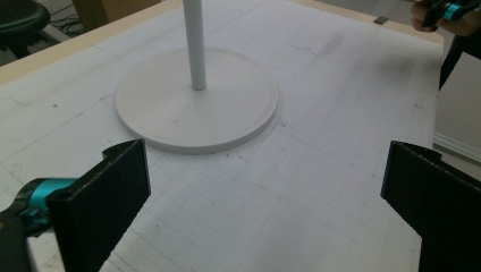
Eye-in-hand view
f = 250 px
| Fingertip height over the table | 12cm. |
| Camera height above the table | 21cm. |
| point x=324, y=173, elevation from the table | 0cm. |
